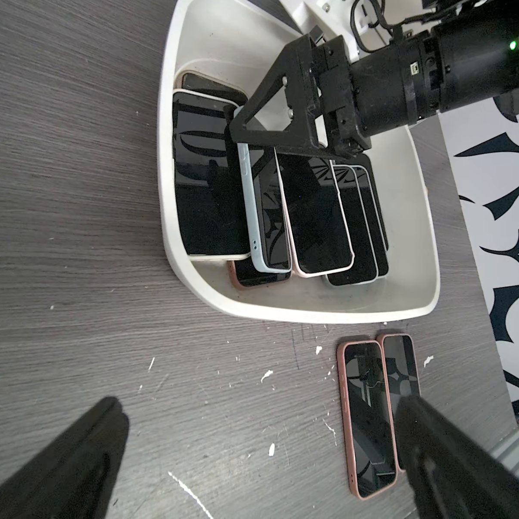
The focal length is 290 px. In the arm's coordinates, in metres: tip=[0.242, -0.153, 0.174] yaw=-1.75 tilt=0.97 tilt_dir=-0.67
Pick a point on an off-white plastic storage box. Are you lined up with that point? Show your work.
Off-white plastic storage box: at (226, 38)
Where the gripper would land if it went straight down: (137, 384)
Error right in the image ≈ 0.032 m
Error up in the image ≈ 0.299 m
Image right, in the arm's axes = (cos(yaw), sin(yaw)) = (cos(-1.75), sin(-1.75)) = (-0.178, -0.984)
Image up, in the arm's axes = (-sin(yaw), cos(yaw)) = (0.984, -0.178)
Move = error right × image right + error up × image up = 0.032 × (-0.178, -0.984) + 0.299 × (0.984, -0.178) = (0.289, -0.085) m
Goal = tip + move = (0.242, -0.153) + (0.289, -0.085) = (0.531, -0.238) m
Distance to move = √(0.289² + (-0.085)²) = 0.301 m
Lined up (within 0.02 m)? 0.301 ≥ 0.02, so no
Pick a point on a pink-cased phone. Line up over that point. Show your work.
Pink-cased phone: at (341, 348)
Where the gripper would land if it went straight down: (137, 384)
Error right in the image ≈ 0.222 m
Error up in the image ≈ 0.028 m
Image right, in the arm's axes = (cos(yaw), sin(yaw)) = (cos(-1.75), sin(-1.75)) = (-0.178, -0.984)
Image up, in the arm's axes = (-sin(yaw), cos(yaw)) = (0.984, -0.178)
Move = error right × image right + error up × image up = 0.222 × (-0.178, -0.984) + 0.028 × (0.984, -0.178) = (-0.012, -0.223) m
Goal = tip + move = (0.242, -0.153) + (-0.012, -0.223) = (0.230, -0.376) m
Distance to move = √((-0.012)² + (-0.223)²) = 0.223 m
Lined up to begin with (within 0.02 m)? 0.223 ≥ 0.02, so no
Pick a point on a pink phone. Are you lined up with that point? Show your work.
Pink phone: at (361, 366)
Where the gripper would land if it went straight down: (137, 384)
Error right in the image ≈ 0.256 m
Error up in the image ≈ 0.010 m
Image right, in the arm's axes = (cos(yaw), sin(yaw)) = (cos(-1.75), sin(-1.75)) = (-0.178, -0.984)
Image up, in the arm's axes = (-sin(yaw), cos(yaw)) = (0.984, -0.178)
Move = error right × image right + error up × image up = 0.256 × (-0.178, -0.984) + 0.010 × (0.984, -0.178) = (-0.036, -0.254) m
Goal = tip + move = (0.242, -0.153) + (-0.036, -0.254) = (0.206, -0.407) m
Distance to move = √((-0.036)² + (-0.254)²) = 0.257 m
Lined up (within 0.02 m)? 0.257 ≥ 0.02, so no
